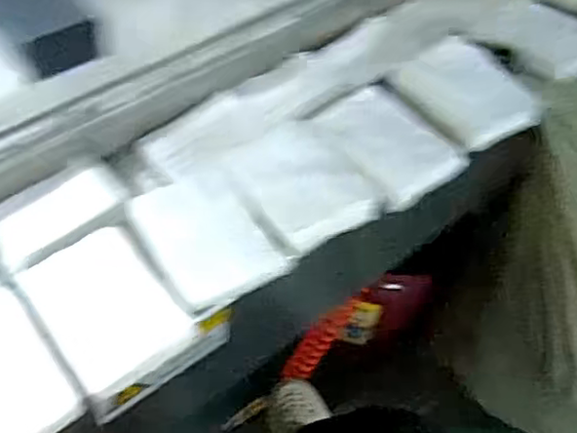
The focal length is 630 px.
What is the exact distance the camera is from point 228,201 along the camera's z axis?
0.445 m

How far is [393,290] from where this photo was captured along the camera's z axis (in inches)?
48.17

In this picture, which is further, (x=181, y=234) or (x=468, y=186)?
(x=468, y=186)

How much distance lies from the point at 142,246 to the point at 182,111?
19.7 cm

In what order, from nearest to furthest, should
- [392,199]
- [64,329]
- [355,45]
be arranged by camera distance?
[64,329] < [392,199] < [355,45]

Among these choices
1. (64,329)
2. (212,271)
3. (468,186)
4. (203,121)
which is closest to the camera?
(64,329)

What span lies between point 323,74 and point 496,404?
73.7 centimetres

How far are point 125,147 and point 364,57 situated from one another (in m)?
0.250

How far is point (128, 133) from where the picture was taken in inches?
21.91

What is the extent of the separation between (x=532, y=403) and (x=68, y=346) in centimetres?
88.5

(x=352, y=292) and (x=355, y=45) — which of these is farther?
(x=352, y=292)

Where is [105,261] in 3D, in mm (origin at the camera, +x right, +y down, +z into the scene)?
(-120, 30, 406)

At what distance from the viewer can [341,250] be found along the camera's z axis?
1224 mm

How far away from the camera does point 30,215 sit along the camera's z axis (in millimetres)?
488

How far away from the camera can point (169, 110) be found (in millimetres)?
576

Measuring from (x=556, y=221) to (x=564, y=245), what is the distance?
29 mm

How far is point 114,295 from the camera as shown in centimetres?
39.4

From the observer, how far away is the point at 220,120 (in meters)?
0.572

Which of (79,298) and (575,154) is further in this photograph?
(575,154)

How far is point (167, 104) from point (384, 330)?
2.628 ft

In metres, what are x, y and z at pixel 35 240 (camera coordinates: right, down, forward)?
(-0.200, 0.019, 0.481)

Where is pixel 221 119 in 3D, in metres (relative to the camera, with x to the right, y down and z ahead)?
(-0.061, -0.088, 0.573)

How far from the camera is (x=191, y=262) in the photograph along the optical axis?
418 mm
